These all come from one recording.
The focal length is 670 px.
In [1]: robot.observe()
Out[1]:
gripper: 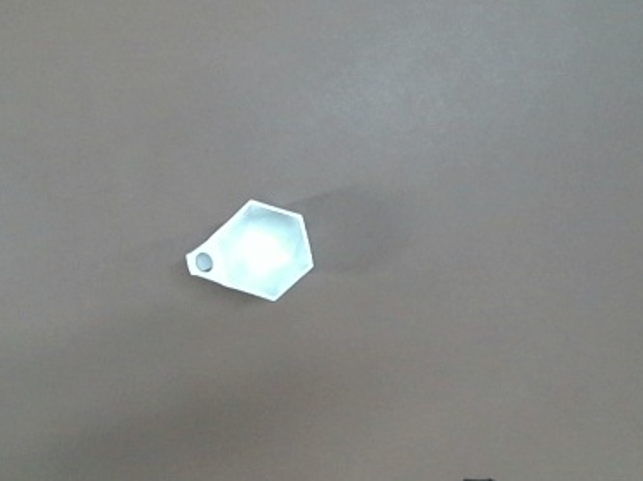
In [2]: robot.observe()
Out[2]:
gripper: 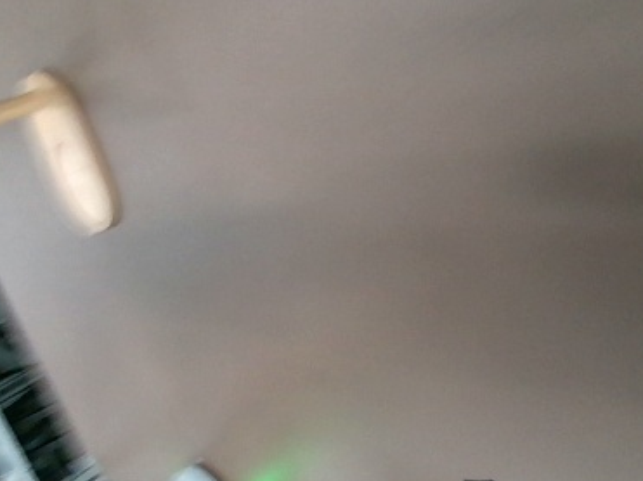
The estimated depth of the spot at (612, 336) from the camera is 0.421 m.
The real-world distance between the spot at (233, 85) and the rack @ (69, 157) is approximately 0.382 m.
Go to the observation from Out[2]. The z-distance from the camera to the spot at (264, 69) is 0.542 m.
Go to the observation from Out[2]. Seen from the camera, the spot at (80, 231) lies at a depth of 0.998 m.
